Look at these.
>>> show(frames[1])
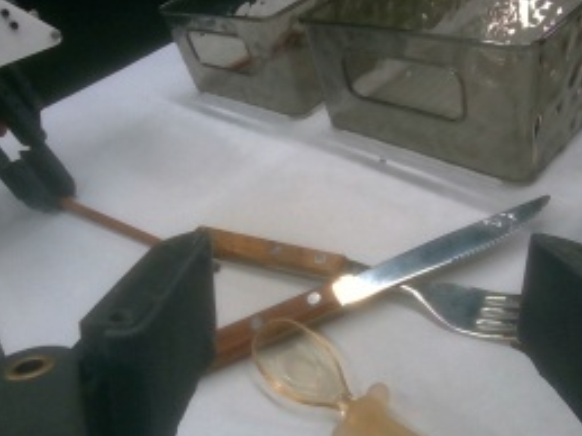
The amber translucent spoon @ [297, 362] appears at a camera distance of 20.6cm.
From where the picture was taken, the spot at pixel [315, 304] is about 21.2cm away.
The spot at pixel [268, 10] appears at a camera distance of 49.1cm.
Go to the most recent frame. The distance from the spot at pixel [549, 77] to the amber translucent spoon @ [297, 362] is 17.0cm.
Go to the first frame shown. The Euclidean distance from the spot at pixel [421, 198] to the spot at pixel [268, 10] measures 31.6cm.
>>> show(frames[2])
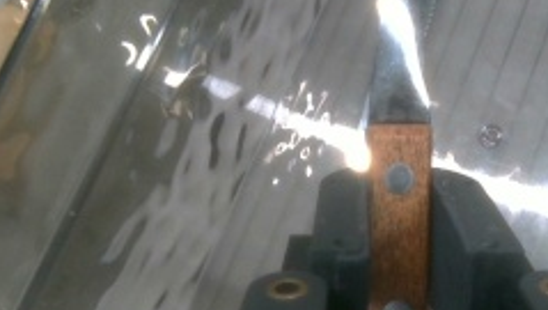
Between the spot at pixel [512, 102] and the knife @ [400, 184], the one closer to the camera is the knife @ [400, 184].
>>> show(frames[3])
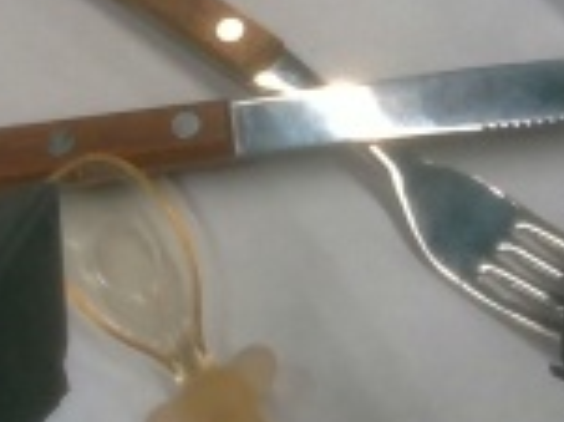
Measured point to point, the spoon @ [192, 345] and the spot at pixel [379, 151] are 6.1cm apart.
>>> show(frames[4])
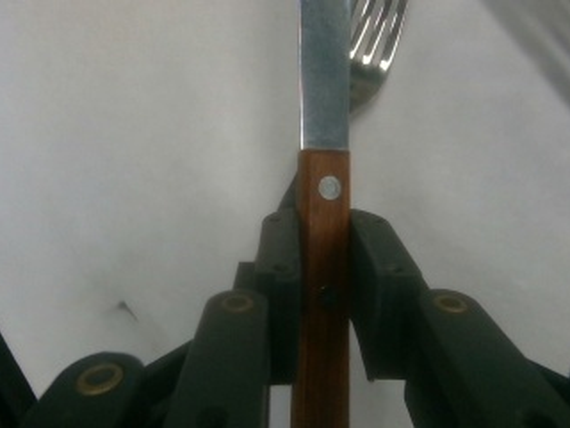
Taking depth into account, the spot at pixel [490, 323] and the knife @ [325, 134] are 5.1cm apart.
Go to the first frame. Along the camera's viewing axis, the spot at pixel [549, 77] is 21.5cm out.
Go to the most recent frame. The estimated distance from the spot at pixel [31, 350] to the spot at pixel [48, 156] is 7.5cm.
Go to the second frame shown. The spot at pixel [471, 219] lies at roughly 7.6cm from the camera.
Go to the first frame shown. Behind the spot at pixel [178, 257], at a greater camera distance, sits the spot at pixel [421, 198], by 17.2cm.
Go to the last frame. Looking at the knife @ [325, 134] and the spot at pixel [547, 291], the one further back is the spot at pixel [547, 291].
